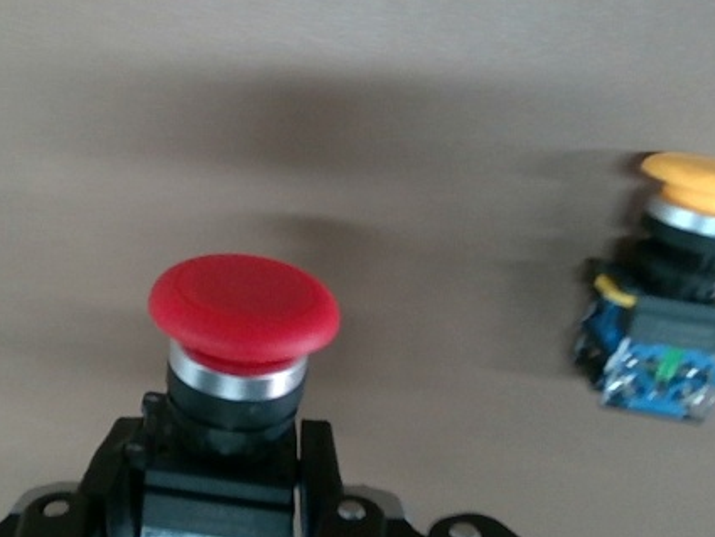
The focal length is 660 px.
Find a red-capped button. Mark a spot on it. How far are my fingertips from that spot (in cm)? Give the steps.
Where the fingertips would meet: at (226, 460), depth ≈ 16.4 cm
Red-capped button: at (243, 313), depth ≈ 12.9 cm
Ahead = object depth − fingertip depth = 12.9 − 16.4 = -3.5 cm
Right of the fingertips ≈ 0.6 cm
Down from the fingertips ≈ -4.2 cm
Total distance = √(ahead² + right² + down²) = √((-3.5)² + 0.6² + (-4.2)²) = 5.5 cm
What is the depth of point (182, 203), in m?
0.229
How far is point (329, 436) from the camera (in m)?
0.145
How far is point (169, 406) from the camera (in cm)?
13.7
